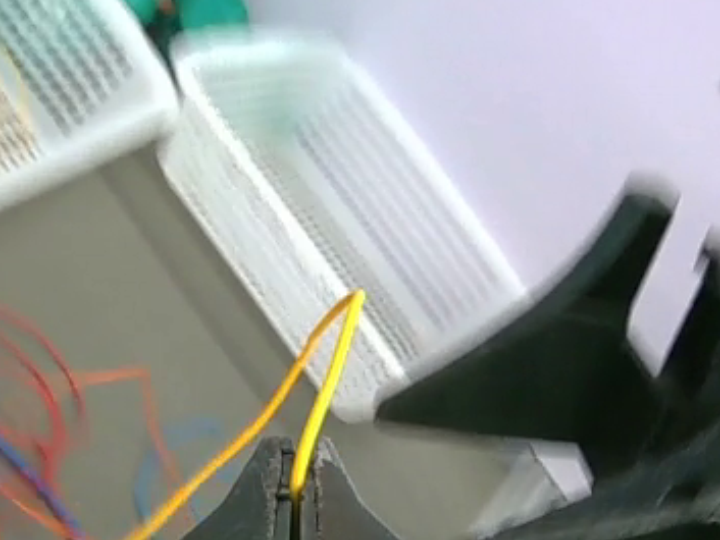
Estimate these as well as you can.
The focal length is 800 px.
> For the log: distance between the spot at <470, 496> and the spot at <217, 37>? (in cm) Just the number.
49.2
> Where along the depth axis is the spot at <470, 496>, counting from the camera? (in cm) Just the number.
73.2
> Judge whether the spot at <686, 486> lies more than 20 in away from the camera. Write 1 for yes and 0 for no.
0
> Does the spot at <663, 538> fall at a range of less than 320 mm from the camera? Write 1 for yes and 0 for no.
1
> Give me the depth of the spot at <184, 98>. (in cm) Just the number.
61.5
